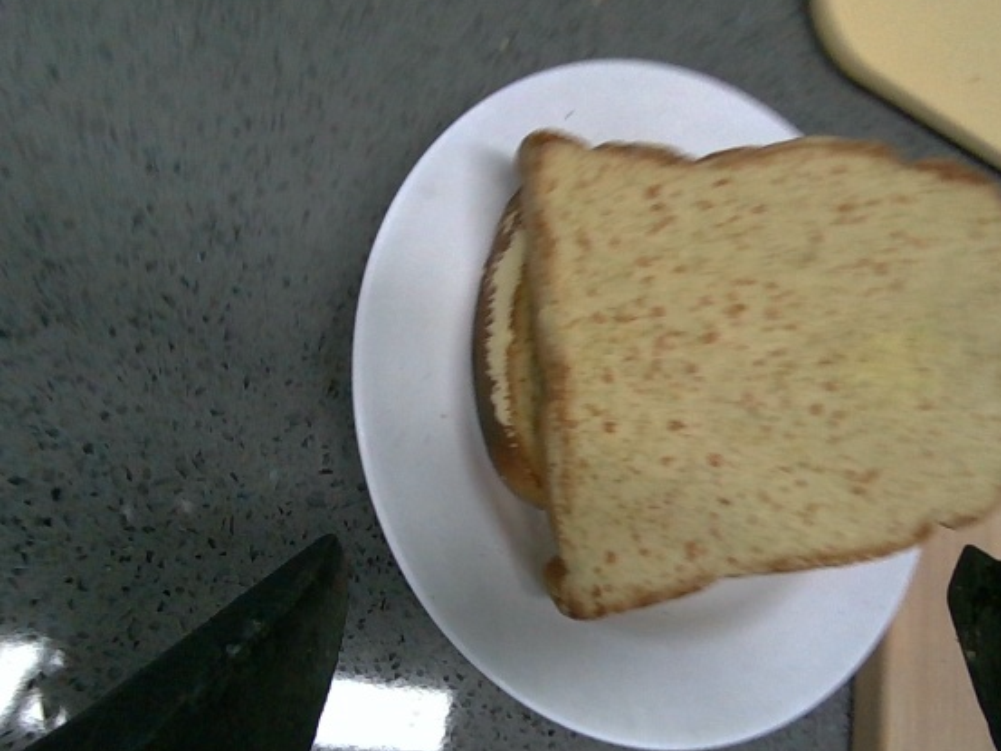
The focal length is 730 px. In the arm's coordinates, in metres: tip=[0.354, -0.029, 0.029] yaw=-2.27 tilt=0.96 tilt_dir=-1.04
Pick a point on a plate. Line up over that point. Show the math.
Plate: at (714, 668)
Spot straight below the gripper: (467, 619)
Error right in the image ≈ 0.078 m
Error up in the image ≈ -0.007 m
Image right, in the arm's axes = (cos(yaw), sin(yaw)) = (cos(-2.27), sin(-2.27)) = (-0.644, -0.765)
Image up, in the arm's axes = (-sin(yaw), cos(yaw)) = (0.765, -0.644)
Move = error right * image right + error up * image up = 0.078 * (-0.644, -0.765) + (-0.007) * (0.765, -0.644) = (-0.056, -0.055) m
New position = tip + move = (0.354, -0.029) + (-0.056, -0.055) = (0.298, -0.084) m
Length of the move = sqrt((-0.056)^2 + (-0.055)^2) = 0.078 m
Already lined up (within 0.02 m)? 0.078 >= 0.02, so no
